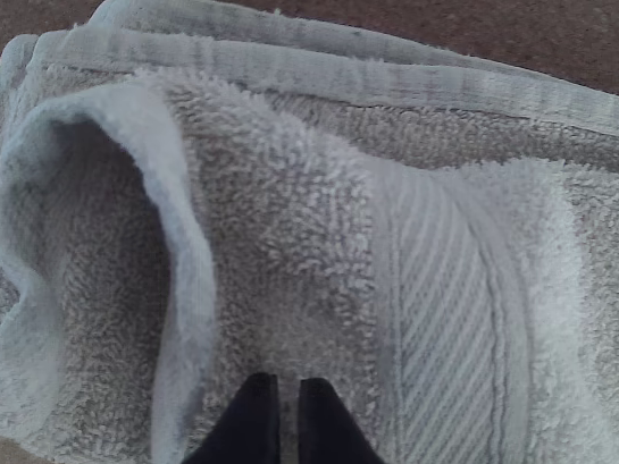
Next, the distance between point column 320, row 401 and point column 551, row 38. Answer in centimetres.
around 12.2 cm
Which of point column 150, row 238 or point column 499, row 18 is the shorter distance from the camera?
point column 150, row 238
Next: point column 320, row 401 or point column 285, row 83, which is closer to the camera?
point column 320, row 401
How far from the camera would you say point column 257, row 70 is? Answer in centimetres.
around 12.6 cm
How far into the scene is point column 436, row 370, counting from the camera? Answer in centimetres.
around 11.6 cm
